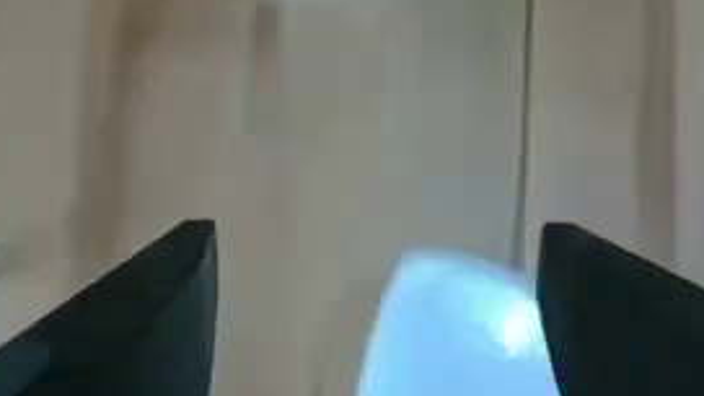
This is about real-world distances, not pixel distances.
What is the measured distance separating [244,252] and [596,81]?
0.388 ft

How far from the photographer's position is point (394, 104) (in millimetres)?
257

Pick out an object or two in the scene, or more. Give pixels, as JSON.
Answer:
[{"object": "cap", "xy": [454, 376]}]

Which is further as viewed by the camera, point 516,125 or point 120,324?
point 516,125

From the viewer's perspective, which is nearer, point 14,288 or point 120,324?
point 120,324

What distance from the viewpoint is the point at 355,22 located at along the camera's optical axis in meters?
0.26

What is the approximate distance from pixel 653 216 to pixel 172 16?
0.16 meters

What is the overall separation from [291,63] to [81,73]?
2.62 inches

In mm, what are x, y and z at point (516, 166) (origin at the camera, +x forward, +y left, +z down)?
(254, -49, -10)

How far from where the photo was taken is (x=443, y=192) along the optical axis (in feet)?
0.83

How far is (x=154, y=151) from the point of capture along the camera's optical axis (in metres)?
0.26

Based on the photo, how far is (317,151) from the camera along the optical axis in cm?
25.5

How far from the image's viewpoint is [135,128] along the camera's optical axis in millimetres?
256

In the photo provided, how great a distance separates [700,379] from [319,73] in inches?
7.73

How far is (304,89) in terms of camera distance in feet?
0.84

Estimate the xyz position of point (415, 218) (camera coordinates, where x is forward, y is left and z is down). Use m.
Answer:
(0.252, -0.018, 0.006)

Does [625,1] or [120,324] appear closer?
[120,324]

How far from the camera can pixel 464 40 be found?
0.26 metres
